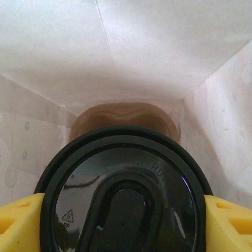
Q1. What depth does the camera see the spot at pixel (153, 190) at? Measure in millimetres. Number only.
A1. 75

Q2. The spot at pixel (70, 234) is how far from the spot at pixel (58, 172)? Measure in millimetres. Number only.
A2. 23

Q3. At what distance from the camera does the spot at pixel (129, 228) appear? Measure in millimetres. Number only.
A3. 72

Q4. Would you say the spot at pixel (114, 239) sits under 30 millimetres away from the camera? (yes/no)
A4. No

